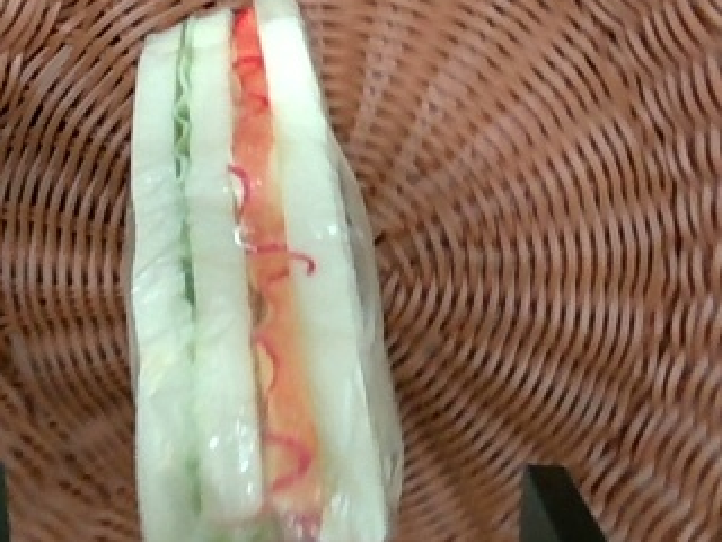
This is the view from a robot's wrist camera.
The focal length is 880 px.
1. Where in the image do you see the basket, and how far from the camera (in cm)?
623,213, 27 centimeters
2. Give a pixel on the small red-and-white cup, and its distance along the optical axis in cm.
small red-and-white cup not found
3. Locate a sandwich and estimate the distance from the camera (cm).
258,333, 18 centimeters
